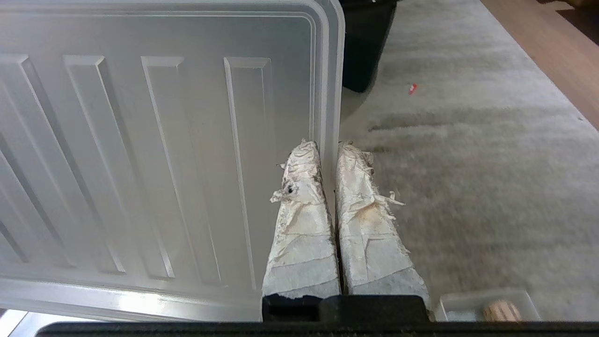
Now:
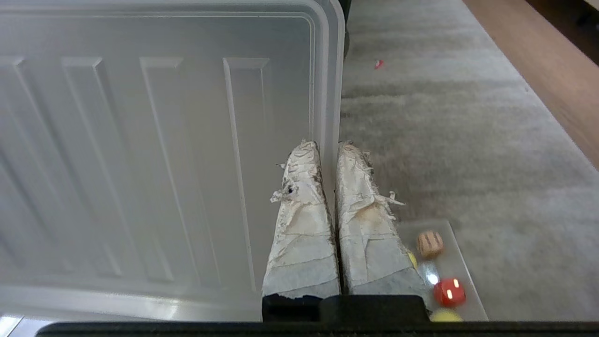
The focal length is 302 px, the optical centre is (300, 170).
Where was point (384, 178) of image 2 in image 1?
[435, 226]
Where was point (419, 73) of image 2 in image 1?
[458, 99]
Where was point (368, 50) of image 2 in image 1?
[398, 72]
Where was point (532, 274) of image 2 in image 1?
out of view
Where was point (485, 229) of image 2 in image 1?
[560, 292]
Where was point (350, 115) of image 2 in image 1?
[389, 149]
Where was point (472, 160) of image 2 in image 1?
[532, 205]
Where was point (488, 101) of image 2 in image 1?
[539, 132]
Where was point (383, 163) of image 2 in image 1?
[432, 208]
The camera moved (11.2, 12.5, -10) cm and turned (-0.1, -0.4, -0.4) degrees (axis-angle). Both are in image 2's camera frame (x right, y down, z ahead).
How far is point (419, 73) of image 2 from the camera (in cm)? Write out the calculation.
Match in image 1: (458, 99)
Lens distortion: small
Without the rotation = (458, 99) rotated by (0.1, 0.4, 0.4) degrees = (461, 99)
Disparity in x = 461 − 419 = 42 px
Pixels from centre = 461 − 300 = 161 px
Depth = (focal length × move right − pixels from centre × move ahead) ÷ disparity = (302 × 11.2 − 161 × (-10)) ÷ 42 = (3382.4 − (-1610)) ÷ 42 = 4992.4 ÷ 42 = 118.9 cm
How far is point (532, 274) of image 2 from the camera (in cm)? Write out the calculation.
Match in image 1: out of view, so can't triangulate
Depth by eye ≈ 69.8 cm
